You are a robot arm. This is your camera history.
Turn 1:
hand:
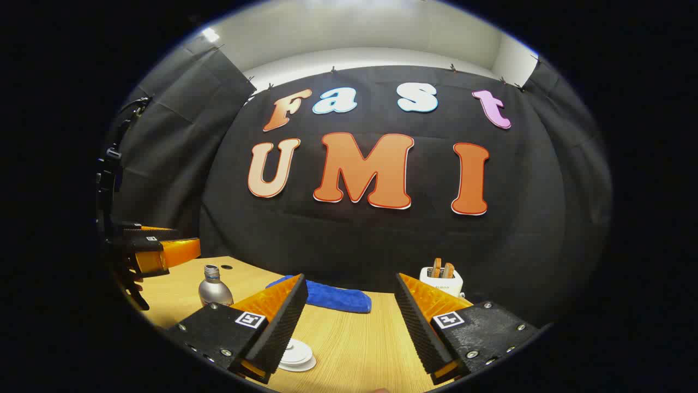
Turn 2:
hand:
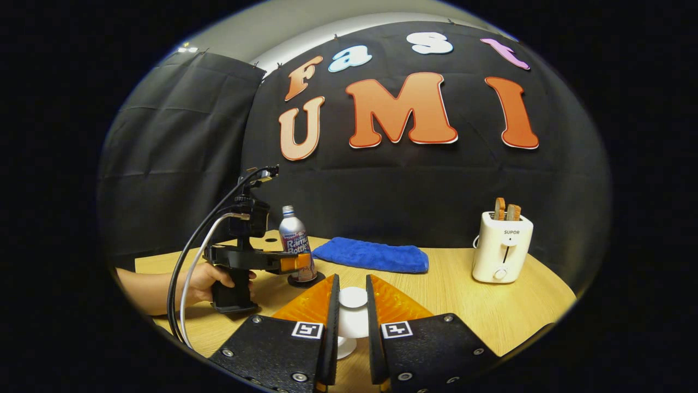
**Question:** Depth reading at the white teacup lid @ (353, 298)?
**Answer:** About 11.4 cm.

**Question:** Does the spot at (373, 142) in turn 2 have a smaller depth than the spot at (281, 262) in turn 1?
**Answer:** Yes.

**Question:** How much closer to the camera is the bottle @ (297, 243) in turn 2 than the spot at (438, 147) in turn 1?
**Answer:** 22.0 cm.

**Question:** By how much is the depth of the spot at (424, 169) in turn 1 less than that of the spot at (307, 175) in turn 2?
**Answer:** 12.3 cm.

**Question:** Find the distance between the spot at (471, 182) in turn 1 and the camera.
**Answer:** About 51.1 cm.

